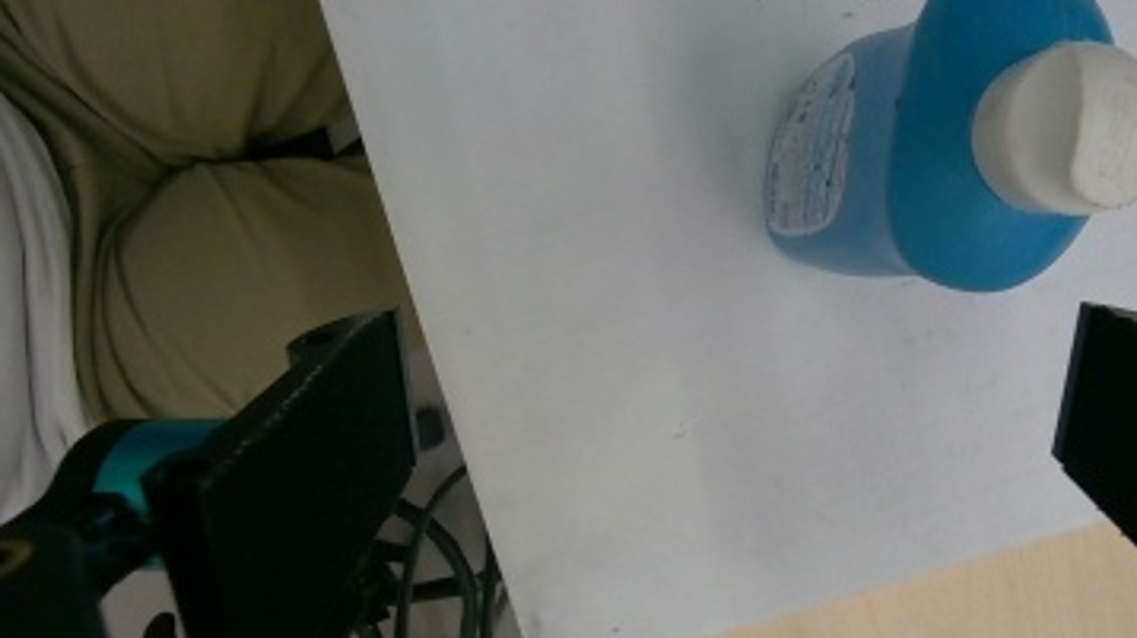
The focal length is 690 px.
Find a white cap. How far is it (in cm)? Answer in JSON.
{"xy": [1068, 122], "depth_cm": 12.3}
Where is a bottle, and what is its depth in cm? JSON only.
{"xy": [970, 131], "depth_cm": 14.5}
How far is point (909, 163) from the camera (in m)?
0.157
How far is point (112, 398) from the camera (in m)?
0.396
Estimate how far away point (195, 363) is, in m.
0.404
